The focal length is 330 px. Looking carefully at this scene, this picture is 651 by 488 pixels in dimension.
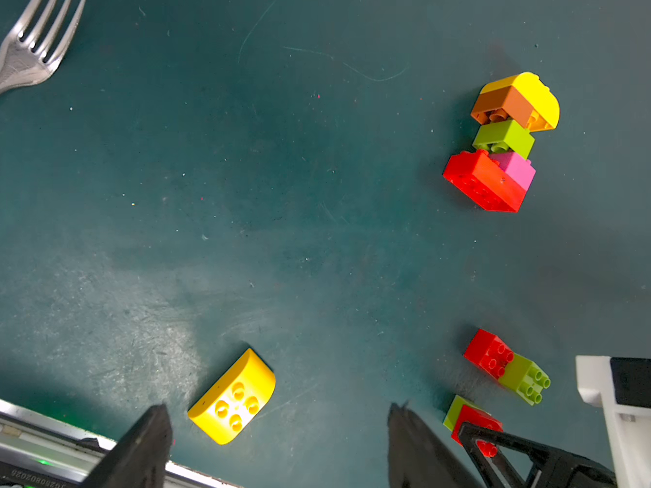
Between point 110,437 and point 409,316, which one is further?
point 409,316

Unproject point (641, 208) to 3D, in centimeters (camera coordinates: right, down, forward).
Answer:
(36.7, -3.9, 43.8)

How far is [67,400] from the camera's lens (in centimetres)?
19.5

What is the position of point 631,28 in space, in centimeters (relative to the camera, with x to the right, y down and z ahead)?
(31.5, -21.0, 38.6)

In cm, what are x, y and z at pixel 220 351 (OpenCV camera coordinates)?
(-8.0, 7.5, 23.7)

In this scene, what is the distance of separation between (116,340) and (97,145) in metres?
0.120

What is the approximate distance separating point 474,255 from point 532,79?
144mm

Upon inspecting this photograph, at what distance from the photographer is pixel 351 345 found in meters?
0.286

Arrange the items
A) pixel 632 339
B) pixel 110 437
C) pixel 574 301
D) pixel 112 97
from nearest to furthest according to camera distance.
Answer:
pixel 112 97
pixel 110 437
pixel 574 301
pixel 632 339

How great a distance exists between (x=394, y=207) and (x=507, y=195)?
3.57 inches

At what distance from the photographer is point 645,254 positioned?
1.487 feet

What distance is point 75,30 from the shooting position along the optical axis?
17.5 cm

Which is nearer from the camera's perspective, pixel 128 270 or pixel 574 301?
pixel 128 270

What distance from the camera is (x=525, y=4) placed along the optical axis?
32.2 cm

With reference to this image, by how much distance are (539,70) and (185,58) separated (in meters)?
0.323

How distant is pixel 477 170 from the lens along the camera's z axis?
278mm

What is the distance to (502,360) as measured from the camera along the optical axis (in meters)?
0.338

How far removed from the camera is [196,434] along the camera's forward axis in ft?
0.775

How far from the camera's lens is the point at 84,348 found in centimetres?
19.6

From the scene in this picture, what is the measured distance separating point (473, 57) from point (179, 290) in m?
0.306

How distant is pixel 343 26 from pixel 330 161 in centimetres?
9.3

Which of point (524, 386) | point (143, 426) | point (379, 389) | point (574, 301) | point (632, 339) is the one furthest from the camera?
point (632, 339)
